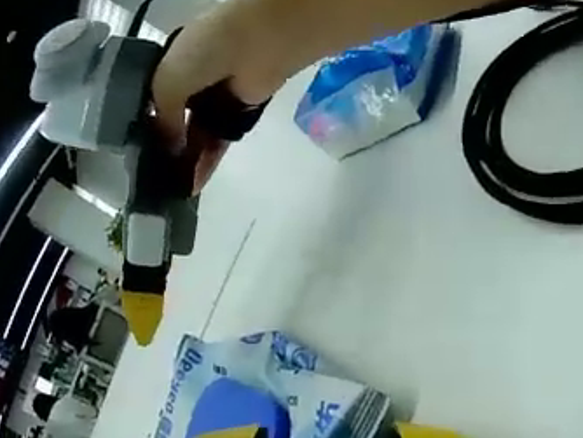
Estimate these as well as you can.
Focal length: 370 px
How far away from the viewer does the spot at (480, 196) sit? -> Roughly 15.6 cm.
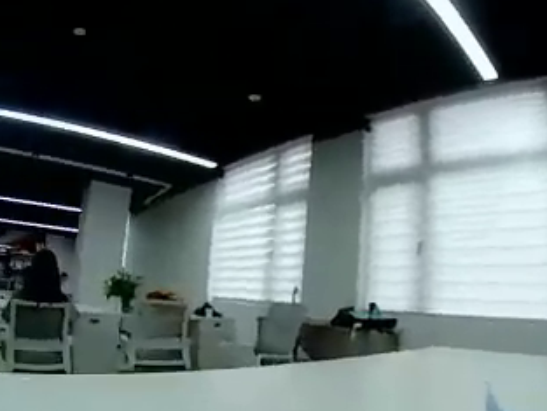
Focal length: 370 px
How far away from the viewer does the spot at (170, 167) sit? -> Roughly 496.7 cm.
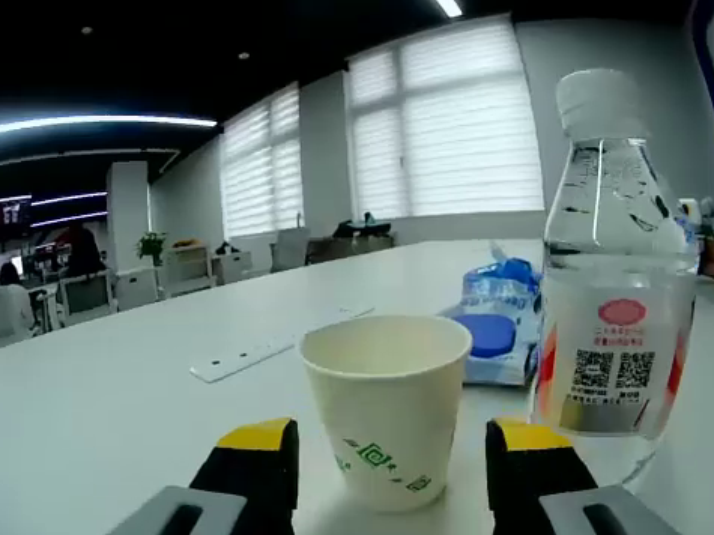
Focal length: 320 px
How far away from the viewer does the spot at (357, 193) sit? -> Roughly 287.2 cm.
